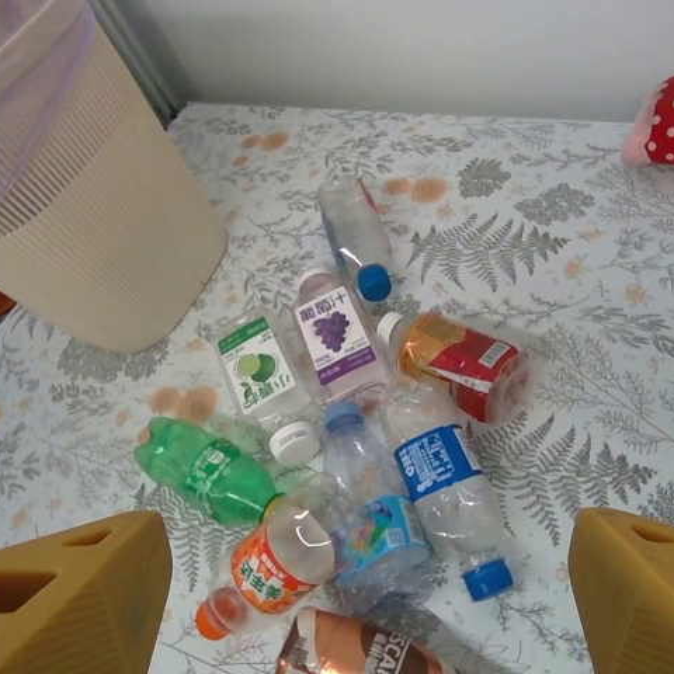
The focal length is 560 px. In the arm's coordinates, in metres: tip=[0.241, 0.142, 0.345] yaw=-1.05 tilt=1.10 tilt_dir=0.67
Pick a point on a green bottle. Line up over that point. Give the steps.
Green bottle: pixel (183, 457)
Going straight down, the gripper lands: below the picture
Offset right in the picture ~ -0.238 m
Offset up in the picture ~ 0.155 m
Picture right, in the arm's axes = (cos(yaw), sin(yaw)) = (cos(-1.05), sin(-1.05)) = (0.498, -0.867)
Picture up, in the arm's axes = (-sin(yaw), cos(yaw)) = (0.867, 0.498)
Move = offset right * picture right + offset up * picture up = -0.238 * (0.498, -0.867) + 0.155 * (0.867, 0.498) = (0.016, 0.284) m
Target = tip + move = (0.241, 0.142) + (0.016, 0.284) = (0.257, 0.426) m
Length of the move = sqrt(0.016**2 + 0.284**2) = 0.284 m
Lined up to begin with (within 0.02 m)? 0.284 >= 0.02, so no
